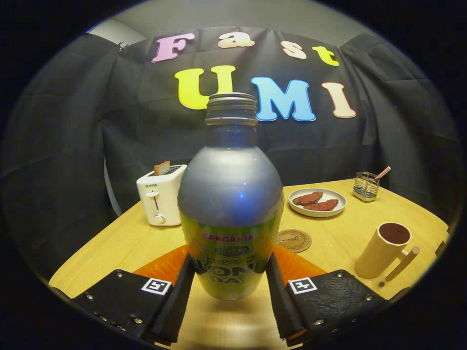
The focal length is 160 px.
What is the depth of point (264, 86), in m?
0.681
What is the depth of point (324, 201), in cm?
50.4
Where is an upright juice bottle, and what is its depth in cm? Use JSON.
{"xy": [230, 204], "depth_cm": 7.3}
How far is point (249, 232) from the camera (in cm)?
7.8
